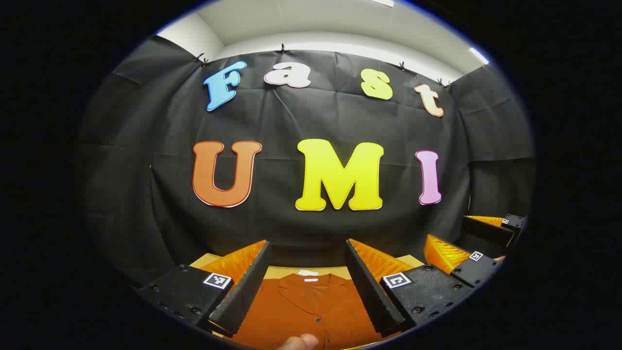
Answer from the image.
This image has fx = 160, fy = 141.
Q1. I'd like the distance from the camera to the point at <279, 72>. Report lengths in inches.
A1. Approximately 22.9 inches.

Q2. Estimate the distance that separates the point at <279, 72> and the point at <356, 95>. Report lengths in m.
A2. Approximately 0.395 meters.

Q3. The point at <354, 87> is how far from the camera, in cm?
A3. Approximately 59.2 centimeters.

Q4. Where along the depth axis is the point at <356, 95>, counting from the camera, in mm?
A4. Approximately 591 millimeters.

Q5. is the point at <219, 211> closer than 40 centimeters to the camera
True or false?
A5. False.

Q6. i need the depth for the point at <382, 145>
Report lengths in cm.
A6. Approximately 58.6 centimeters.

